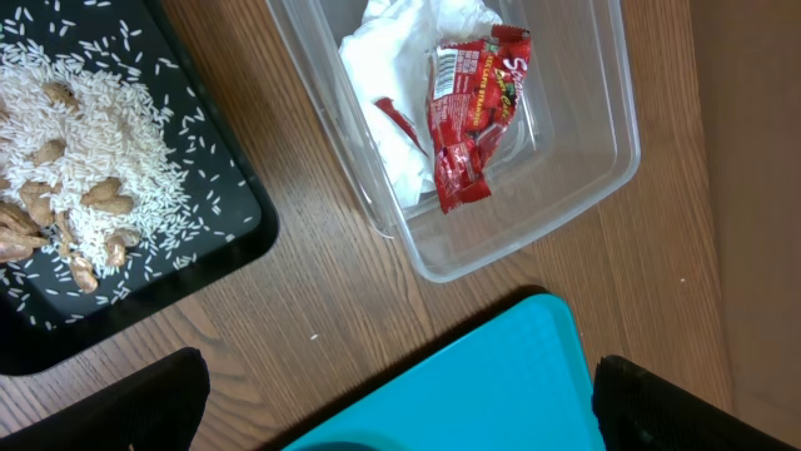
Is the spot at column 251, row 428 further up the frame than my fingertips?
no
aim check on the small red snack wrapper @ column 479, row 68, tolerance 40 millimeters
no
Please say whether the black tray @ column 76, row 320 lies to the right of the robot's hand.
no
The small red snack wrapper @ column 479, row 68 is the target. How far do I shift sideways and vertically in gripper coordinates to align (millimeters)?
right 51 millimeters, up 49 millimeters
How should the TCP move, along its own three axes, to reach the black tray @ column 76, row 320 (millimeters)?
left 222 millimeters, down 105 millimeters, forward 147 millimeters
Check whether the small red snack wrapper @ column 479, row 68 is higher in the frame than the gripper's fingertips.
yes
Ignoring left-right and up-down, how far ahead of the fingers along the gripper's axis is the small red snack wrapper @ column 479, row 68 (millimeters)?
216 millimeters
